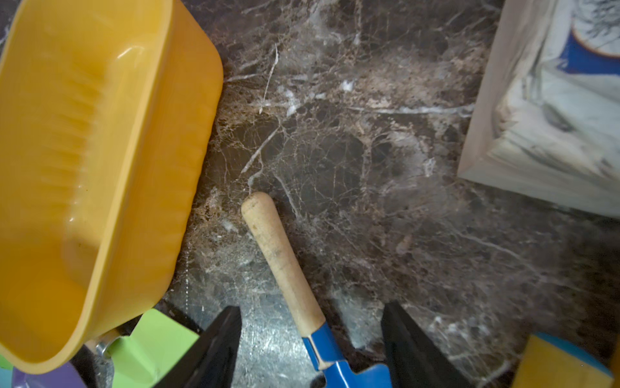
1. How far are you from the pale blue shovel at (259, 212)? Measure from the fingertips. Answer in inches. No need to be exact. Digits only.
3
